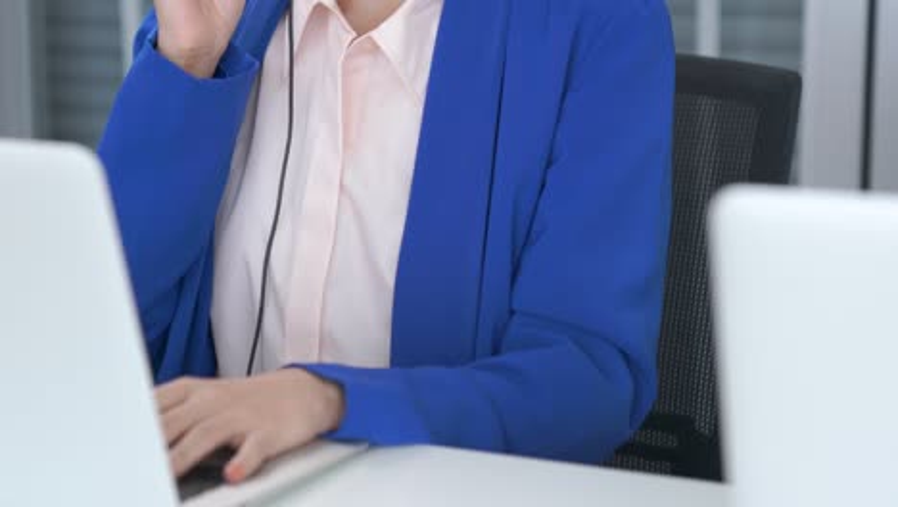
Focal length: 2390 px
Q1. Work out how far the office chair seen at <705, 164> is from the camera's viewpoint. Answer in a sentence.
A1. The camera is 2.31 m from the office chair seen at <705, 164>.

